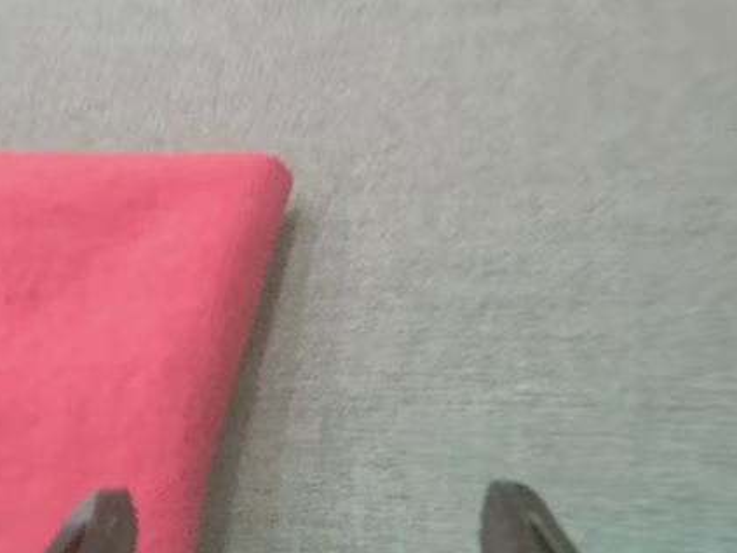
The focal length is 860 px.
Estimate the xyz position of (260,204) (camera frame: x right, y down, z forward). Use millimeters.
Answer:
(-23, -14, 183)

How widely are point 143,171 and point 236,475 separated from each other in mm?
70

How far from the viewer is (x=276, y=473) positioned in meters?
0.158

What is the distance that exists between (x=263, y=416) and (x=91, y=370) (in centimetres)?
3.4

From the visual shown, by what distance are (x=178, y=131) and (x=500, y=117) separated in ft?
0.270

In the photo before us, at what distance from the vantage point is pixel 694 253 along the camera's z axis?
0.177 m

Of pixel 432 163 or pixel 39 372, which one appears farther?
pixel 432 163

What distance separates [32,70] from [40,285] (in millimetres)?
124

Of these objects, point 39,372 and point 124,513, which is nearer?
point 124,513

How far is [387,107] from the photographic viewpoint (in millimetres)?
224

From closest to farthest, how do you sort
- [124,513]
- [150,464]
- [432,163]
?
[124,513], [150,464], [432,163]

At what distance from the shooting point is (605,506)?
0.144 m

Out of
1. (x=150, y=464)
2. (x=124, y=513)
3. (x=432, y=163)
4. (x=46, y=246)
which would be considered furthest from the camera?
(x=432, y=163)

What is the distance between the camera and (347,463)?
0.157 m

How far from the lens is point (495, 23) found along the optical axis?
24.2 cm

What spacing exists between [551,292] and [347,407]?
46 millimetres

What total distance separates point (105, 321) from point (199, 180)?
0.039m

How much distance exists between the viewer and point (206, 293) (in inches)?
6.52

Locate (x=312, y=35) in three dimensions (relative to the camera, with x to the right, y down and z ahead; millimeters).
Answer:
(-16, -65, 254)

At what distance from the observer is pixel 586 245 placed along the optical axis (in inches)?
7.17

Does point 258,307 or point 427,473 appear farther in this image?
point 258,307

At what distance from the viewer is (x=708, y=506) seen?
0.142 metres

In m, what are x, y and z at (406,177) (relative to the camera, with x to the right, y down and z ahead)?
(0.008, -0.022, 0.205)
